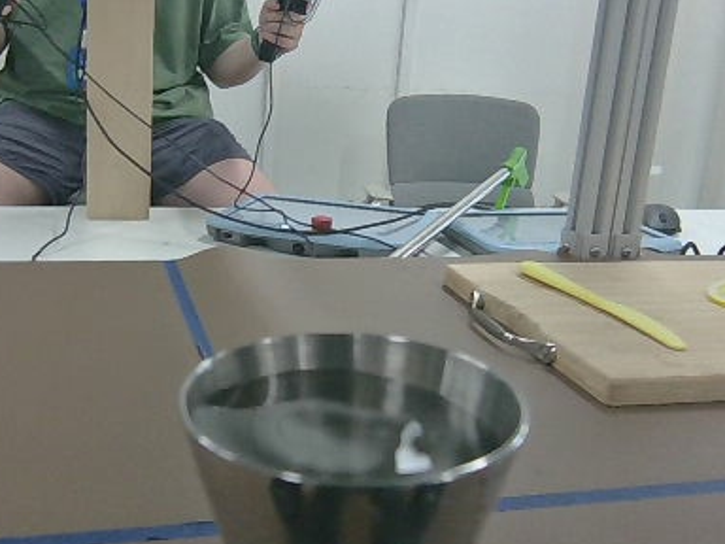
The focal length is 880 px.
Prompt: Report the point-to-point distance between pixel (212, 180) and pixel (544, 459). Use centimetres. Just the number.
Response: 117.9

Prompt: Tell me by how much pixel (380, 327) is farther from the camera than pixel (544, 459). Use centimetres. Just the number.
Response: 16.4

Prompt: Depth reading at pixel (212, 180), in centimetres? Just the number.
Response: 153.6

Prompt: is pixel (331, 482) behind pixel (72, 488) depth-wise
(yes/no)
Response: no

